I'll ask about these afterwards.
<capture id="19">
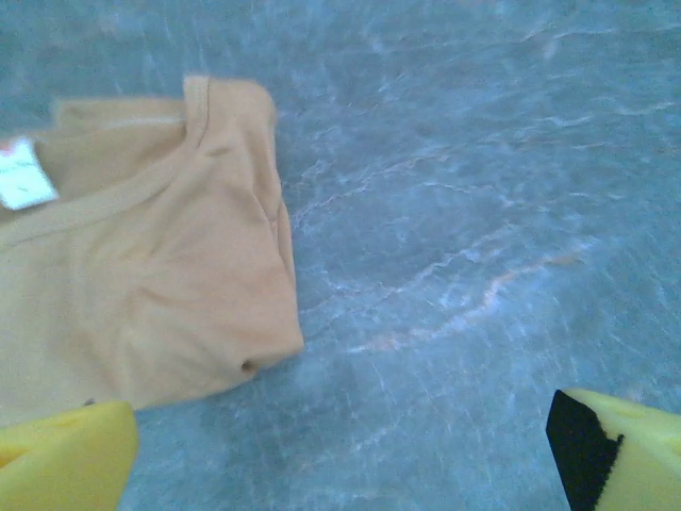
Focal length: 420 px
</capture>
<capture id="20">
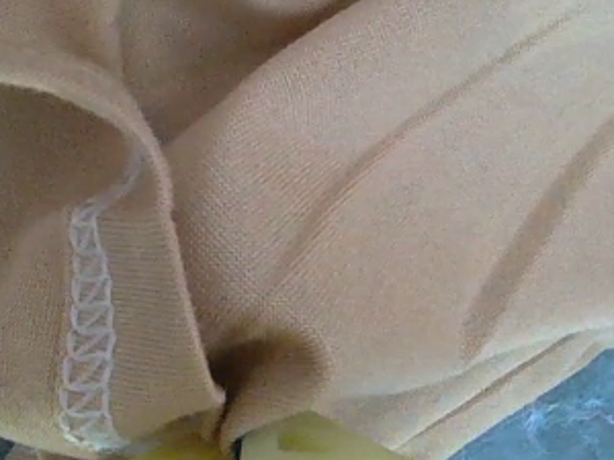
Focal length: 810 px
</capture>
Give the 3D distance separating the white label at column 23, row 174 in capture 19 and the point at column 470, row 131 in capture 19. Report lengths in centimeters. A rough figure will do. Approximately 27 centimetres
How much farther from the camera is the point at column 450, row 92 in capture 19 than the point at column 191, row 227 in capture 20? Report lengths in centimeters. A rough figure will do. 21 centimetres
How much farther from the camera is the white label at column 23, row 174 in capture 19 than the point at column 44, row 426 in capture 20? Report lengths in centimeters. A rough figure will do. 12 centimetres
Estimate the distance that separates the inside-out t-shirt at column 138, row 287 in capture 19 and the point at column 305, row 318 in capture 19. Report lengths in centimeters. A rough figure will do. Approximately 9 centimetres
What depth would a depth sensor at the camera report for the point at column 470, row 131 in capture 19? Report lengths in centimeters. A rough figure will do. Approximately 29 centimetres
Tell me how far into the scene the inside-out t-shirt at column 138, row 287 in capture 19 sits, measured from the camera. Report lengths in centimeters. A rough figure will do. Approximately 20 centimetres
